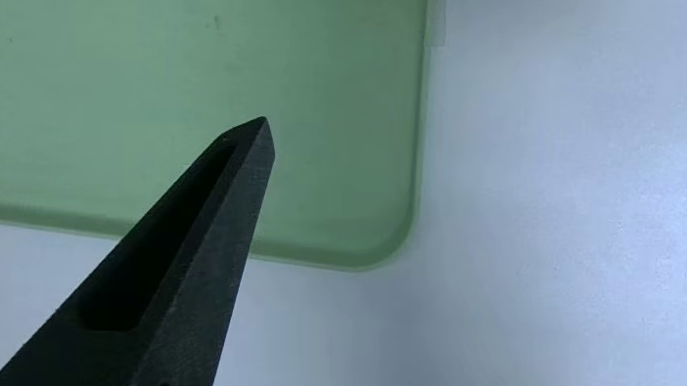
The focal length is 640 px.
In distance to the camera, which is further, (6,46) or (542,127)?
(6,46)

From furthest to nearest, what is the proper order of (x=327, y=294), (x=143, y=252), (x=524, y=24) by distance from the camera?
(x=327, y=294) → (x=524, y=24) → (x=143, y=252)

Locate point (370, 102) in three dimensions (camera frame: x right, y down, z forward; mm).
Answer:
(14, -44, 307)

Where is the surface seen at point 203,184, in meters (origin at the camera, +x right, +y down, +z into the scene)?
(-0.021, -0.002, 0.105)

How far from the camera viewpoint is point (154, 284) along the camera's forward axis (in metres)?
0.09

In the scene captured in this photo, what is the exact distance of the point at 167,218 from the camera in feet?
0.32

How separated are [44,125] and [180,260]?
310 mm

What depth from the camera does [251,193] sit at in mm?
116

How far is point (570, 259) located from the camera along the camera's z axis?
0.969ft

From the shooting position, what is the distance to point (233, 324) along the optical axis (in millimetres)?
361

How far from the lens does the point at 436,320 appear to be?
32.4 cm

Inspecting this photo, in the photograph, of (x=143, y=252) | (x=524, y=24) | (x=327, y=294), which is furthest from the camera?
(x=327, y=294)

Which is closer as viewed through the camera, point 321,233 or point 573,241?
point 573,241

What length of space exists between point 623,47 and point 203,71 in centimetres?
20.3

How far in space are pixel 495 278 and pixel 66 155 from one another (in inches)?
9.26

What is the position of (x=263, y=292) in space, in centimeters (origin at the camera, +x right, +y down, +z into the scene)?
(-4.0, 5.2, 35.1)

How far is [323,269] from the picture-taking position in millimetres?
337

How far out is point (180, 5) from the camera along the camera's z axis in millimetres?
325

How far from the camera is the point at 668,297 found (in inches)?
11.20

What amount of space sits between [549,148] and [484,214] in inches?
1.78

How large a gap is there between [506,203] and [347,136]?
0.275 feet
